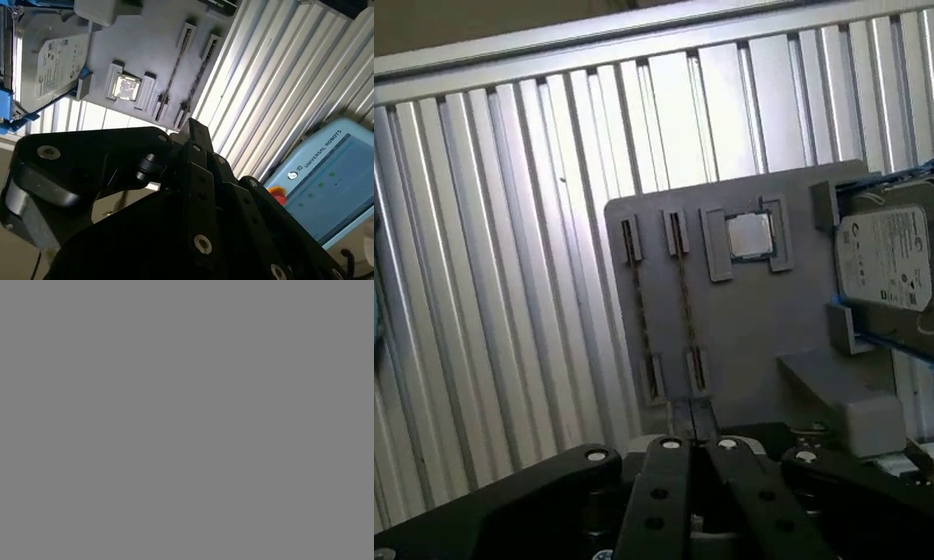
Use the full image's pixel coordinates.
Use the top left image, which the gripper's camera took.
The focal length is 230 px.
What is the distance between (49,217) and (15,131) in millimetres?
194

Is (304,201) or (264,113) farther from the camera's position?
(304,201)

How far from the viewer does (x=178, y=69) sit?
33.0 centimetres

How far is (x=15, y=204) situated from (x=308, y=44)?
0.373 m

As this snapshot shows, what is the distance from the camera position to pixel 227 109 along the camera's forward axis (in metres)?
0.372

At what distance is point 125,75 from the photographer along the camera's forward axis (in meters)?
0.326

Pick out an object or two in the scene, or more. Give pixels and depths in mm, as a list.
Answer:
- grey tray (146, 41): 312 mm

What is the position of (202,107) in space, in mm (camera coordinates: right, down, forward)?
(25, -51, 368)

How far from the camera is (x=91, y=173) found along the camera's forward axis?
0.074 m

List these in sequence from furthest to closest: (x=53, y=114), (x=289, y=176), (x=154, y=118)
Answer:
(x=289, y=176)
(x=53, y=114)
(x=154, y=118)

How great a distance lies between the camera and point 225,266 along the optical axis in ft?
0.202

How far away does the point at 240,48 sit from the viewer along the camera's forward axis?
0.326 m

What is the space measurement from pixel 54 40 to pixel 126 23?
4.27 inches

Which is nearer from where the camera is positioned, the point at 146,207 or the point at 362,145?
the point at 146,207

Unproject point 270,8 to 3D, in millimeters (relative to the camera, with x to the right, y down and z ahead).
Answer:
(111, -173, 302)

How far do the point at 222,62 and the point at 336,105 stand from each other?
0.202 m

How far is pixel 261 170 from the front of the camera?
0.432m

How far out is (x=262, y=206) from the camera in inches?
4.09
